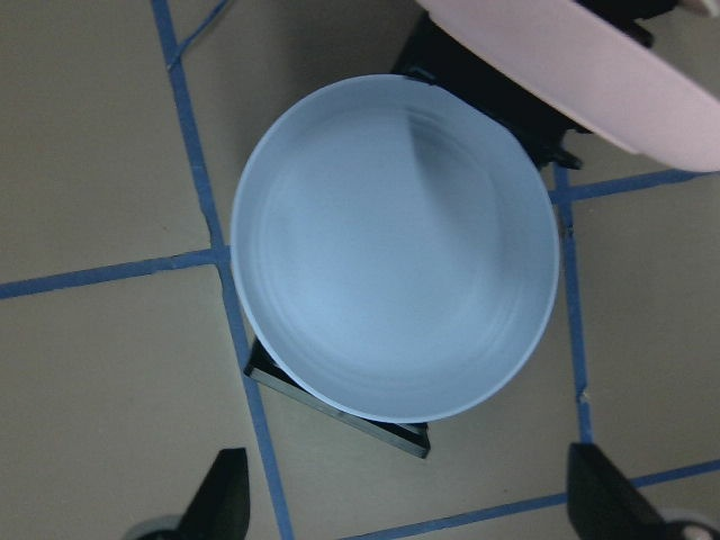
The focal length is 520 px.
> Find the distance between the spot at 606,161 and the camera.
0.365 meters.
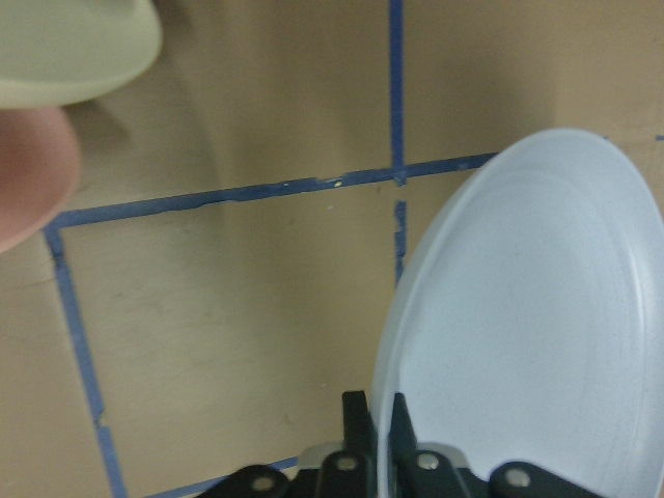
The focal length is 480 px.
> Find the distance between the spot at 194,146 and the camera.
0.319 meters.
